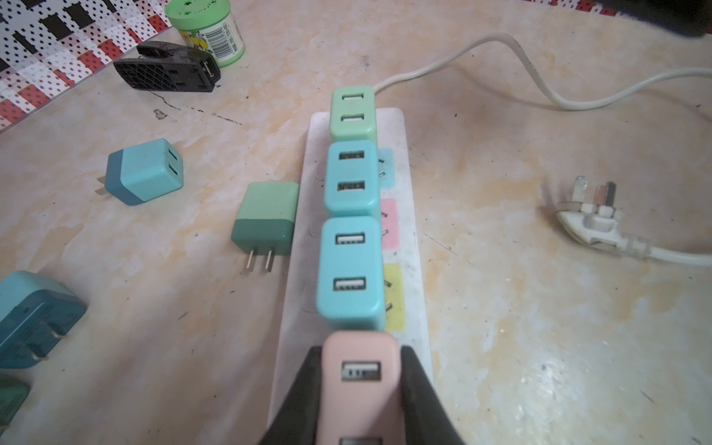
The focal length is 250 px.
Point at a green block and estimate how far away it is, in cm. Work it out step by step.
Pixel: (352, 124)
Edges: (330, 118), (375, 115)
Apparent span = sqrt((375 - 330)^2 + (118 - 115)^2) = 45 px
Actual span: about 2.5 cm
Depth = focal length * actual span / apparent span = 250 * 2.5 / 45 = 13.9 cm
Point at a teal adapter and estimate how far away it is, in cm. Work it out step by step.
Pixel: (349, 286)
Edges: (318, 275), (383, 272)
Apparent span = sqrt((383 - 318)^2 + (275 - 272)^2) = 65 px
Actual span: about 2.3 cm
Depth = focal length * actual span / apparent span = 250 * 2.3 / 65 = 8.8 cm
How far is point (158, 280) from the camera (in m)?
0.182
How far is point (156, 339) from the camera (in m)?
0.163
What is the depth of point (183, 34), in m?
0.277
